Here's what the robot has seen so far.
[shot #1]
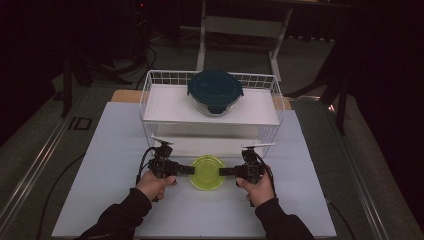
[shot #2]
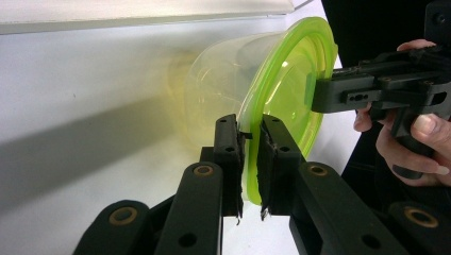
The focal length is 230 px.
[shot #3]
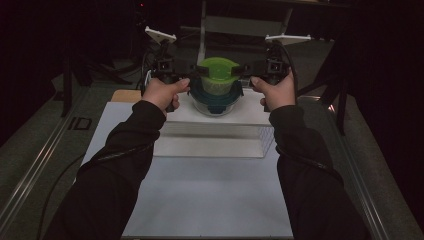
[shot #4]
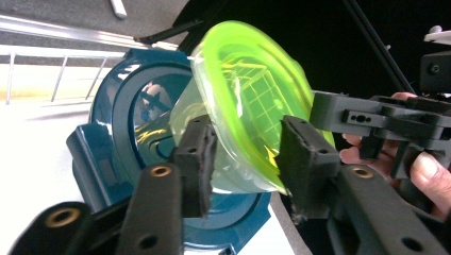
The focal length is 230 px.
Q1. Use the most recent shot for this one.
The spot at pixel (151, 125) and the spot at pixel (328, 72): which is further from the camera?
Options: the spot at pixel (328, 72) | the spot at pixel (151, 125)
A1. the spot at pixel (328, 72)

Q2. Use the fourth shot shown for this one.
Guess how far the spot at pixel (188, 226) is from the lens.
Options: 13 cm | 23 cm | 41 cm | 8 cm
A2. 13 cm

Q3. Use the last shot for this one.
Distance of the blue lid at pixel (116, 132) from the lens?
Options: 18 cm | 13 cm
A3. 13 cm

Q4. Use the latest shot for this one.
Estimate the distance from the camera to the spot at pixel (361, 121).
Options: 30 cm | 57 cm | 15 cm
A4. 15 cm

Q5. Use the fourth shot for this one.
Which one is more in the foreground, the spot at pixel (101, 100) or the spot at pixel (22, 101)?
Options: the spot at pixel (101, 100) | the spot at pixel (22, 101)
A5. the spot at pixel (101, 100)

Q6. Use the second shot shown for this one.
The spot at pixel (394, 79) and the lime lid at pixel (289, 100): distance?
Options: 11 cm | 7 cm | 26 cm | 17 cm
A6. 7 cm

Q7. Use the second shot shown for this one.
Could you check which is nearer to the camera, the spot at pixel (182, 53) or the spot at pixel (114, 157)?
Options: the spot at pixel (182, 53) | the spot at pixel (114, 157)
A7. the spot at pixel (114, 157)

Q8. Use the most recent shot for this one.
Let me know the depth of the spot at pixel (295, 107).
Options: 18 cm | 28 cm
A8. 18 cm

